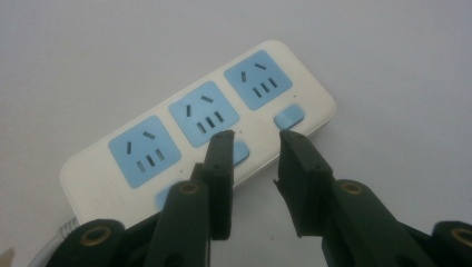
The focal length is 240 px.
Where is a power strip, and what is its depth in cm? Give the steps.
Pixel: (261, 97)
Edge pixels: (77, 217), (312, 75)
Span in pixels = √((312 - 77)² + (217 - 75)²) = 275 px
True span ≈ 16.5 cm
Distance from the camera = focal length · true span / span in pixels = 240 · 16.5 / 275 = 14.4 cm
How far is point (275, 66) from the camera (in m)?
0.161
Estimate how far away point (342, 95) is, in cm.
18.9
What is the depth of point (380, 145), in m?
0.177
